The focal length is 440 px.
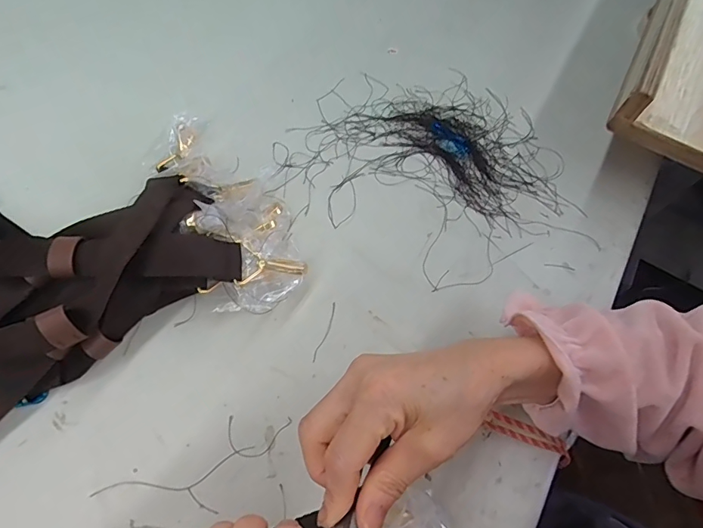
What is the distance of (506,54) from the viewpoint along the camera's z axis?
0.674m

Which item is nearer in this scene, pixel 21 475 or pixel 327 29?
pixel 21 475

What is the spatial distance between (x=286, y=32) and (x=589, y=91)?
0.397 metres

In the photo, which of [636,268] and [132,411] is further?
[636,268]

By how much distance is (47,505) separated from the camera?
310 millimetres

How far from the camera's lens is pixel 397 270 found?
41.1 cm

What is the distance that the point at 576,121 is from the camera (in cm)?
62.2

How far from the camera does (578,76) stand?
23.03 inches

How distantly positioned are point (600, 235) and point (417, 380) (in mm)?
312

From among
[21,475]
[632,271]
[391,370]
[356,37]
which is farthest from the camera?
[632,271]

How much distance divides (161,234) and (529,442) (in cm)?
32.1

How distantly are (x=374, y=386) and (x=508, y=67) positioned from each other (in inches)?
24.45

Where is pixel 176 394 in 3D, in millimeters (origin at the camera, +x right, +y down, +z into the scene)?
(-137, 102, 348)

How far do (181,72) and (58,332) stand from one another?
1.115 ft

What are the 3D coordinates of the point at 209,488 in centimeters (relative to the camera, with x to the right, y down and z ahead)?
(-10.2, 16.2, 32.1)

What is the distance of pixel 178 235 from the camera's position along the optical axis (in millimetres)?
349

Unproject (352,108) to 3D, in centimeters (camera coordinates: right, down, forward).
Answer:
(0.1, -17.4, 49.8)

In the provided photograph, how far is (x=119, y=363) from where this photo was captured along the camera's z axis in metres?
0.357

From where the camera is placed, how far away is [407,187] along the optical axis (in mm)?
455

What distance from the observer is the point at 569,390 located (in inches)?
10.11

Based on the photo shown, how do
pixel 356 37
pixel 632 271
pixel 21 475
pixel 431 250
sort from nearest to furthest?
1. pixel 21 475
2. pixel 431 250
3. pixel 356 37
4. pixel 632 271

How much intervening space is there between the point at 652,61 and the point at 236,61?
421 millimetres

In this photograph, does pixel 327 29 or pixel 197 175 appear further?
pixel 327 29
